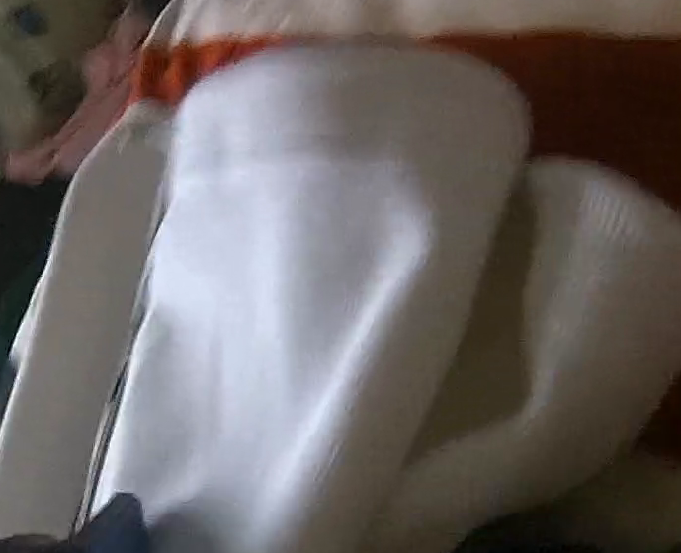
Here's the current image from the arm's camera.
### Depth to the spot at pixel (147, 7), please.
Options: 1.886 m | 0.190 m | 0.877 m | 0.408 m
0.877 m

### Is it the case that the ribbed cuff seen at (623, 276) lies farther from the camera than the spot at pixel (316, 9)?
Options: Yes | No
No

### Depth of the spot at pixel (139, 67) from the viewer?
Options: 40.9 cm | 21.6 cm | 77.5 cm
40.9 cm

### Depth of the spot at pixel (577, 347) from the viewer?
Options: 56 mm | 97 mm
97 mm

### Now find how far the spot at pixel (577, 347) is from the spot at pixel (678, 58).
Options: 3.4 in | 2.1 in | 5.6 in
3.4 in

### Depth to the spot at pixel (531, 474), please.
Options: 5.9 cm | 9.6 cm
9.6 cm

